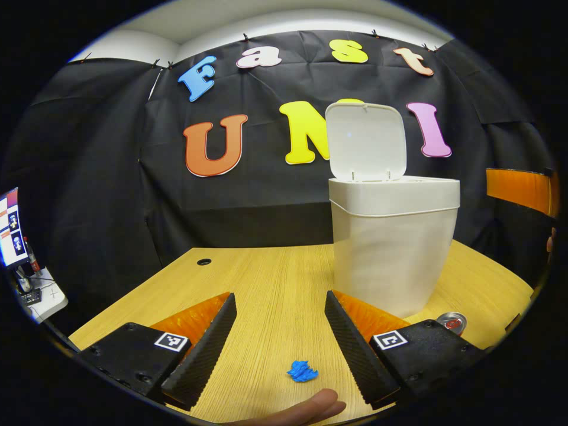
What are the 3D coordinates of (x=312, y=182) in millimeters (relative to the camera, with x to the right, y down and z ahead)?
(102, -124, 661)

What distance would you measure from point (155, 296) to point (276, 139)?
68.3cm

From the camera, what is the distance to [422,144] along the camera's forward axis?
23.41 inches

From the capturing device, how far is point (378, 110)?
1.012ft

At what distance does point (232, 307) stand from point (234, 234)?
0.610 m

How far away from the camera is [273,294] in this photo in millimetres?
379

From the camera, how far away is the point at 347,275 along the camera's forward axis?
24.6 centimetres

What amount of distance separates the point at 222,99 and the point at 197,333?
858 millimetres

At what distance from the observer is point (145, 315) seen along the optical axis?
26.6cm

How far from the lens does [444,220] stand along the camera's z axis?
0.187 m

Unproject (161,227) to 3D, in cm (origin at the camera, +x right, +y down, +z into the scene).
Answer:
(-54.5, 6.9, 71.6)

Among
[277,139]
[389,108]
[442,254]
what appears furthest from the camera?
[277,139]

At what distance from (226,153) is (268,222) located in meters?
0.338

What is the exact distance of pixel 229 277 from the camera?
1.511 ft

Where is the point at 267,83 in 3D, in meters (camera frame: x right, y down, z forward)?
(-0.070, -0.610, 0.609)

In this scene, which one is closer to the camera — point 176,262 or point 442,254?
point 442,254

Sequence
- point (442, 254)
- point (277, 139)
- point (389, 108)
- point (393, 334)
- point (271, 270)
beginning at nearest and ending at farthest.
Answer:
point (393, 334) < point (442, 254) < point (389, 108) < point (271, 270) < point (277, 139)

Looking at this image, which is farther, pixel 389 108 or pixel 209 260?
pixel 209 260

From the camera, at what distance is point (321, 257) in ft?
1.793

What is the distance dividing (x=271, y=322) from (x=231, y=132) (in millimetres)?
710

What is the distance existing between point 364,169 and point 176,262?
63.9 cm

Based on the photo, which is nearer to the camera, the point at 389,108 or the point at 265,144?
the point at 389,108

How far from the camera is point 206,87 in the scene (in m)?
0.621
